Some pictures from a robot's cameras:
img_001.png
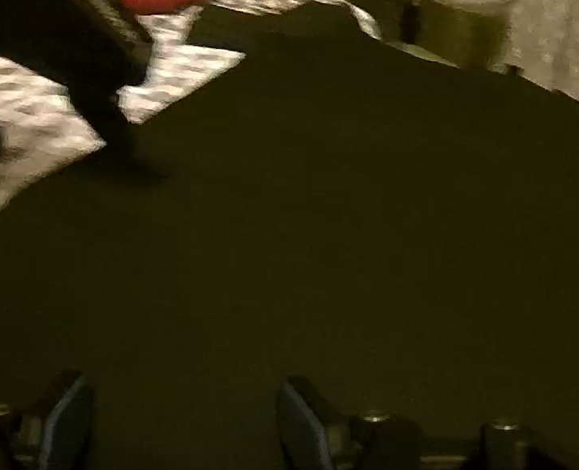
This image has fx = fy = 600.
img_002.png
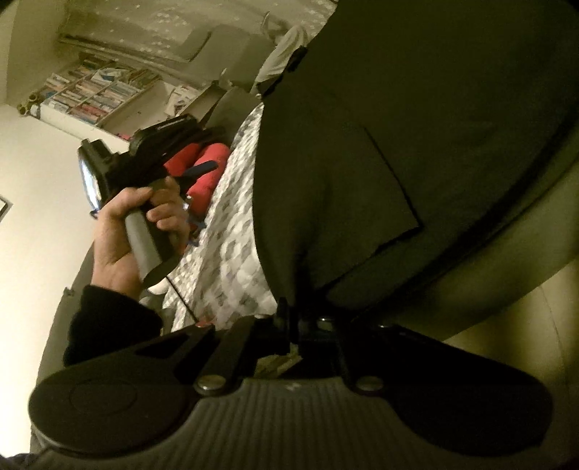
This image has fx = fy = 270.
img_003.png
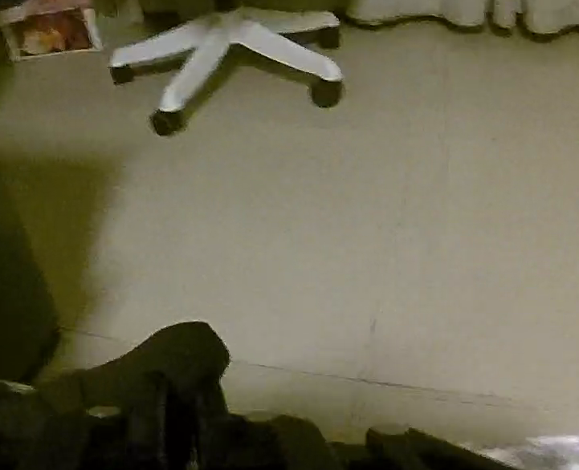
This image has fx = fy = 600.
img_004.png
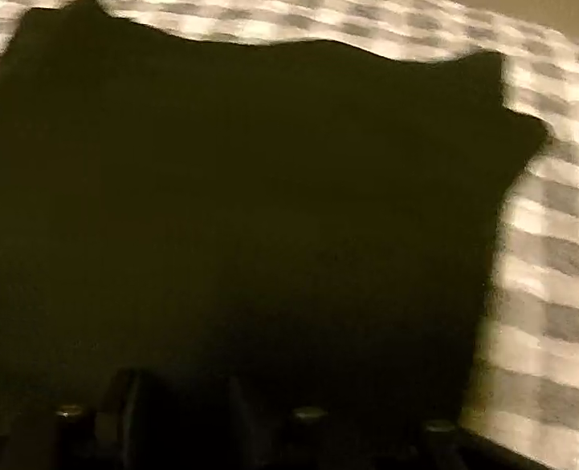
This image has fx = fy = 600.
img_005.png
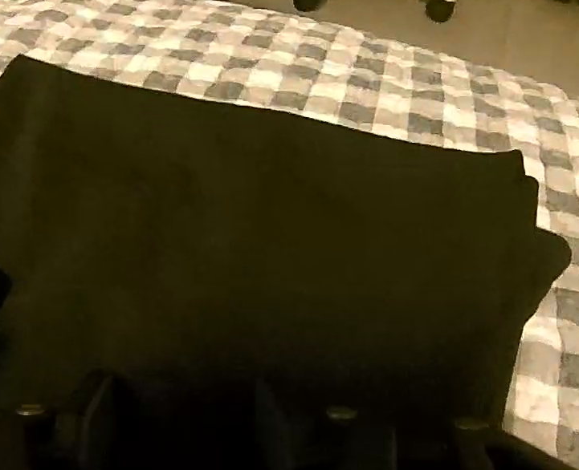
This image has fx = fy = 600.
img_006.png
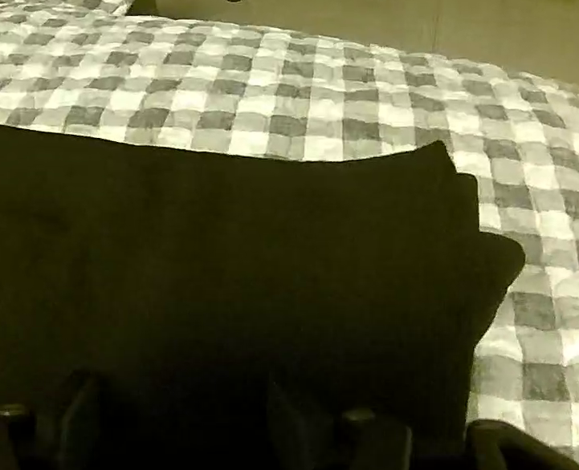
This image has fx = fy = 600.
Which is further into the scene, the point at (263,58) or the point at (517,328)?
point at (263,58)

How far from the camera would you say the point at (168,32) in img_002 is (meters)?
1.481

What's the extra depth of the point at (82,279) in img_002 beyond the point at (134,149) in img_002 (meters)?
0.564

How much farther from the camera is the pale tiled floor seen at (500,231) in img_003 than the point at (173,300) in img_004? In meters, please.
0.693

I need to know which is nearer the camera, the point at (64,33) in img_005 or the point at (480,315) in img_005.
point at (480,315) in img_005

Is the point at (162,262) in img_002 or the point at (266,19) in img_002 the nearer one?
point at (162,262) in img_002

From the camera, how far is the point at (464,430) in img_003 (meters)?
0.634

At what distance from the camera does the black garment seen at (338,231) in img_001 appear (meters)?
0.224

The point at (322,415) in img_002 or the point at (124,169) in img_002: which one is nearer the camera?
point at (322,415) in img_002

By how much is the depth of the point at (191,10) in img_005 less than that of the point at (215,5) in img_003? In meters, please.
0.876

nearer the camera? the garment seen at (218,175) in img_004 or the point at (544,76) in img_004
garment seen at (218,175) in img_004

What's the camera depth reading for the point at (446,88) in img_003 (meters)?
1.229

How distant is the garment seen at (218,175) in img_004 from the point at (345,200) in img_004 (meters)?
0.048

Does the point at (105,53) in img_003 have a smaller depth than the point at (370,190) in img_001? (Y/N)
N

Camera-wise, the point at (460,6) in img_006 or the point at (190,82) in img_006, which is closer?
point at (190,82) in img_006

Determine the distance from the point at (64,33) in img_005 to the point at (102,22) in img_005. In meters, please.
0.027

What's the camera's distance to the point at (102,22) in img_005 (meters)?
0.353

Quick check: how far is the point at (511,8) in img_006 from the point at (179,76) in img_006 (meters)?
1.313

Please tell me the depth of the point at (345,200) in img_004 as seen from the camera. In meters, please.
0.208

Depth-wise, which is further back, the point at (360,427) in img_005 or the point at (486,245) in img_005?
point at (486,245) in img_005

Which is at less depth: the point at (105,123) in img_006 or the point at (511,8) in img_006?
point at (105,123) in img_006

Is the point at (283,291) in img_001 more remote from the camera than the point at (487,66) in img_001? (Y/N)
N

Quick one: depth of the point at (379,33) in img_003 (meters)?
1.467

